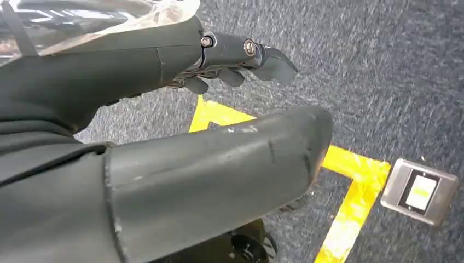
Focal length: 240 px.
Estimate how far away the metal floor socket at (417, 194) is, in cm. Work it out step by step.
Physical span: about 12.3 cm
Edges: (410, 216), (428, 167)
Span in the image = sqrt((428 - 410)^2 + (216 - 167)^2) = 52 px
Distance from the camera = focal length * physical span / span in the image = 240 * 12.3 / 52 = 56.8 cm
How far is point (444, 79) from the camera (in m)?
0.543
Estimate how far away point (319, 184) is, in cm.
64.3
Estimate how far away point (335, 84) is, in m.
0.632
